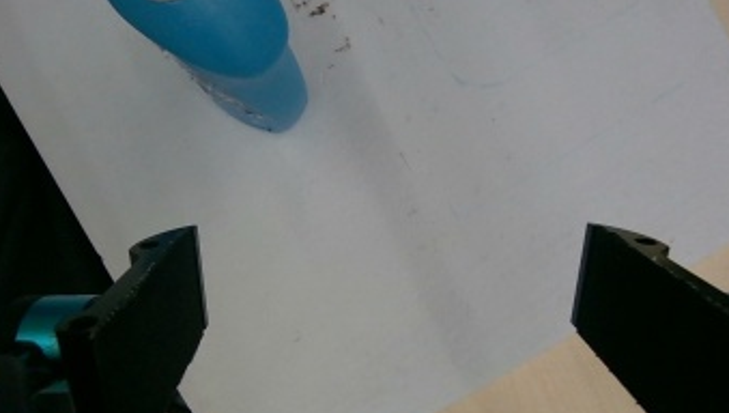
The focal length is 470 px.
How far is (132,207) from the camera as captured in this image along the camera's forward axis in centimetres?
34.5

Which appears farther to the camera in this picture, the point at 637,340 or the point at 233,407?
the point at 233,407

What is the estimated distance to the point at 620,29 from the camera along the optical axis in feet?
1.23

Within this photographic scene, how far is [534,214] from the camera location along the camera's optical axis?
36.6 centimetres

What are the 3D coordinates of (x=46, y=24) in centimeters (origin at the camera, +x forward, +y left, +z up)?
(34.3, 24.2, 13.8)

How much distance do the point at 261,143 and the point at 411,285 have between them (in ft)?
0.52

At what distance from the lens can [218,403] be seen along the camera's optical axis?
0.35 m

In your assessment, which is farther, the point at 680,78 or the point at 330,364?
the point at 680,78

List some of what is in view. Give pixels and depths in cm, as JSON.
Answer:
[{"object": "bottle", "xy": [216, 33], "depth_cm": 19.6}]

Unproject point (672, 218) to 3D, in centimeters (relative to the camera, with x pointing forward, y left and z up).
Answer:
(37.4, -23.8, -0.9)

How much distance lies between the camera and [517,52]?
1.205 feet

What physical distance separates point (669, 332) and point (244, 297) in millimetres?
311

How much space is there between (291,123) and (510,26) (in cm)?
18.4

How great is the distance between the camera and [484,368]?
0.36m

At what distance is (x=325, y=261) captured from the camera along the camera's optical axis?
354 millimetres

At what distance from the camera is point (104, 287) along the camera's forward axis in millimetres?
350

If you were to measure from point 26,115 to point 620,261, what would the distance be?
40.3cm

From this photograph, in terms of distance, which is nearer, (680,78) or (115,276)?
(115,276)
